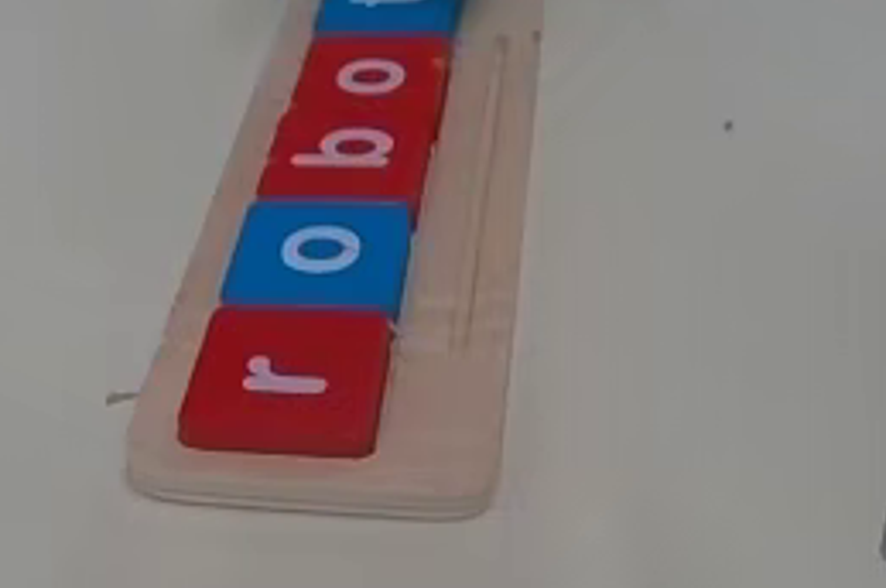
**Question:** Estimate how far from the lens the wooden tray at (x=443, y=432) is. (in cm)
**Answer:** Approximately 21.4 centimetres.

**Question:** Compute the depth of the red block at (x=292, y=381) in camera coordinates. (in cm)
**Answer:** I'd estimate 21.8 centimetres.

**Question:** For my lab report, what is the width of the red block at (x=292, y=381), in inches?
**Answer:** 1.2 inches or so.

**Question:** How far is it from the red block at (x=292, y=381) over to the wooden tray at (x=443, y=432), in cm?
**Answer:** 2.6 centimetres or so.

